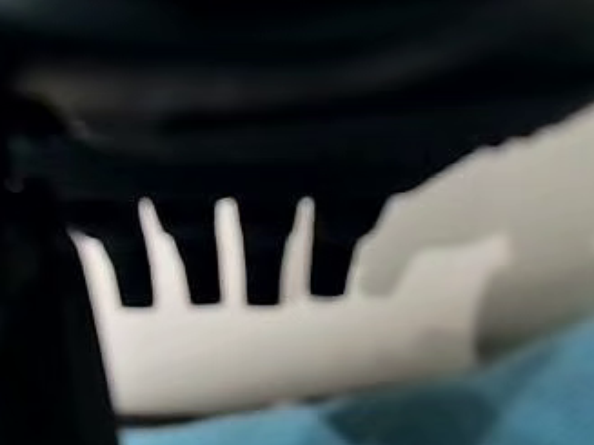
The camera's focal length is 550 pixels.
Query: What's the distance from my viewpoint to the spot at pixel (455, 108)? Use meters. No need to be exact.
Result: 0.07 meters.
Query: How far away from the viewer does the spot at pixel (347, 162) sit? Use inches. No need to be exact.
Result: 3 inches.
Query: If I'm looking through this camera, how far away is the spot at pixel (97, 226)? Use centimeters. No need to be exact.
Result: 10 centimeters.
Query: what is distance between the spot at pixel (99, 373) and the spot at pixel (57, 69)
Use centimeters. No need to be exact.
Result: 4 centimeters.
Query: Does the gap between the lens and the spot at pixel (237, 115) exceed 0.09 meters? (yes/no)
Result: No.
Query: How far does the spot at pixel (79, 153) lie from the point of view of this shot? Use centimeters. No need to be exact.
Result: 7 centimeters.
